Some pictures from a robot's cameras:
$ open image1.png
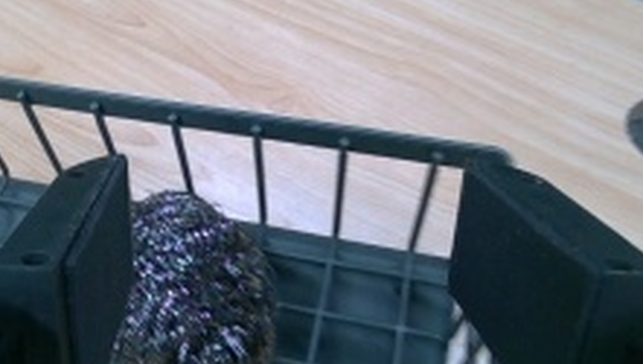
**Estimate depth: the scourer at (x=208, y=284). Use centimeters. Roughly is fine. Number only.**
17

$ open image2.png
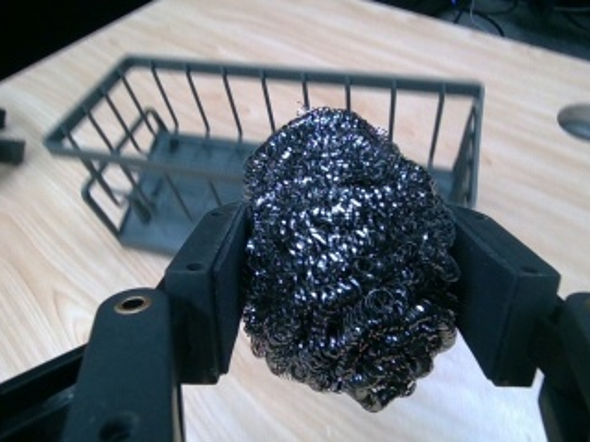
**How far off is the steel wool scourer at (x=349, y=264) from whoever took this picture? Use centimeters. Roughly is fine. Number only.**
8

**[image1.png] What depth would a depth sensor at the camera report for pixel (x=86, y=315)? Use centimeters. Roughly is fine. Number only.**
7

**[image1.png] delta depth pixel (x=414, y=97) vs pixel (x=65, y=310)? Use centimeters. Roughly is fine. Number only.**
27

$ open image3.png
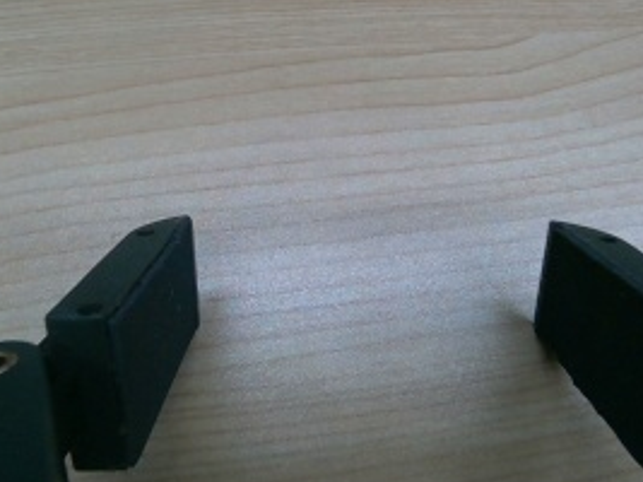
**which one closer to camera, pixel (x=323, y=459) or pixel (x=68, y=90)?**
pixel (x=323, y=459)

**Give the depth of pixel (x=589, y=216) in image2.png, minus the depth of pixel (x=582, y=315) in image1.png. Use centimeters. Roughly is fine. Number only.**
19

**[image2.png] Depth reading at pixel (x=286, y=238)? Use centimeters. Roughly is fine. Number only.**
8

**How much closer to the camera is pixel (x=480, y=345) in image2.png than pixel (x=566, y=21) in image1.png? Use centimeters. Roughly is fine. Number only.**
29

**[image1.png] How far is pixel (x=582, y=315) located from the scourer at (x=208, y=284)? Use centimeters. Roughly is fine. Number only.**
11

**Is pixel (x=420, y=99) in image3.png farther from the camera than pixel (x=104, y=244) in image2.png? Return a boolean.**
false

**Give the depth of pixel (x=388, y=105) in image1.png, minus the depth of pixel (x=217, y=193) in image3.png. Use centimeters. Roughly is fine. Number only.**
21

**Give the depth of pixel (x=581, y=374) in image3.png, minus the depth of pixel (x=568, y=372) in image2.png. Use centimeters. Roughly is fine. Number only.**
2

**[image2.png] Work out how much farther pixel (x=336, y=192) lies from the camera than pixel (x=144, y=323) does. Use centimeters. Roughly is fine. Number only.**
2

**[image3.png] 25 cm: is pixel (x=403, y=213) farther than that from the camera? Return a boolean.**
false

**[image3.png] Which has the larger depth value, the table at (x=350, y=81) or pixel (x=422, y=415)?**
table at (x=350, y=81)

